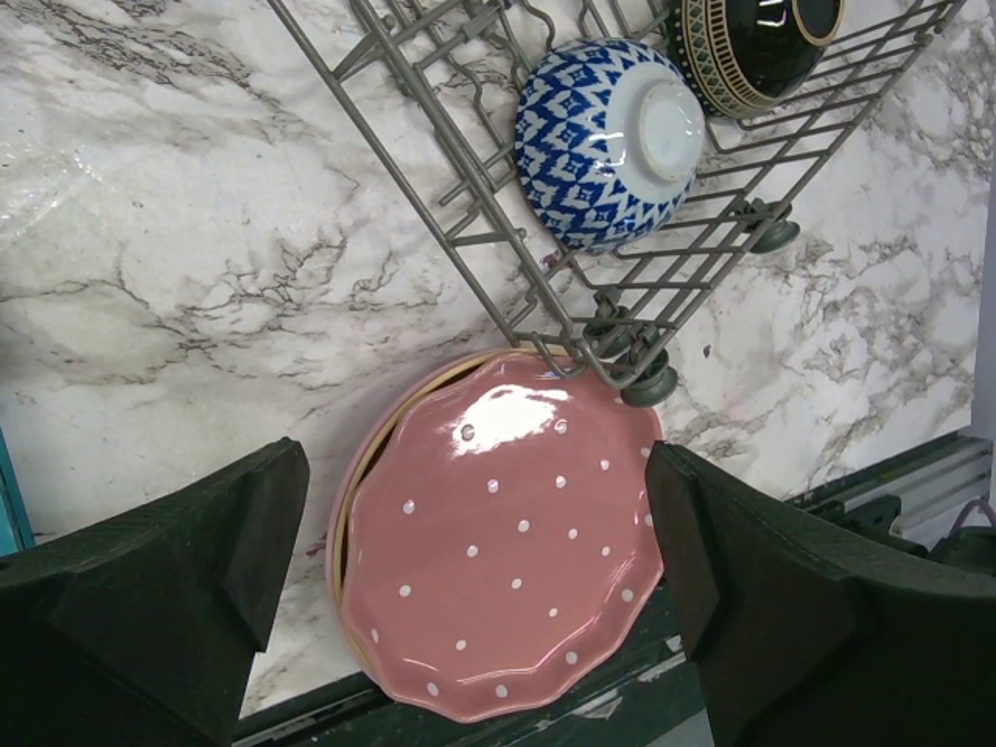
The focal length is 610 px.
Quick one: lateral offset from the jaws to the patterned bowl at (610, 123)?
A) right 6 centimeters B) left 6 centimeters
A
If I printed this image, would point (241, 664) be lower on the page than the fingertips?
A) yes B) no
A
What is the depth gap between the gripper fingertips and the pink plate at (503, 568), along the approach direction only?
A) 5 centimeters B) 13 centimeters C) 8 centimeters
A
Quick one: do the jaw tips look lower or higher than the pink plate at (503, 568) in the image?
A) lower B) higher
B
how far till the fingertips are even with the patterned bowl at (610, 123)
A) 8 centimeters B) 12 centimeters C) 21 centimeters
C
